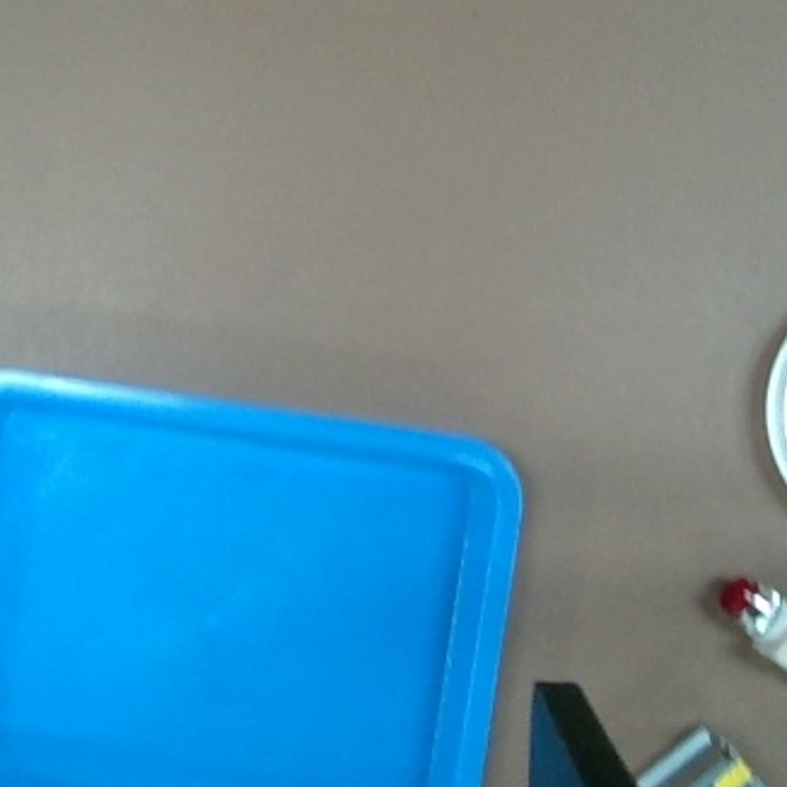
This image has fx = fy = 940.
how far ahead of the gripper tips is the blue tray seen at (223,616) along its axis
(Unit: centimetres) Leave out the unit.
38.6
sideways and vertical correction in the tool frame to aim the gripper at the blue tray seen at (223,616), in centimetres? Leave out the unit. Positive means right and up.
[-4.5, -11.4]
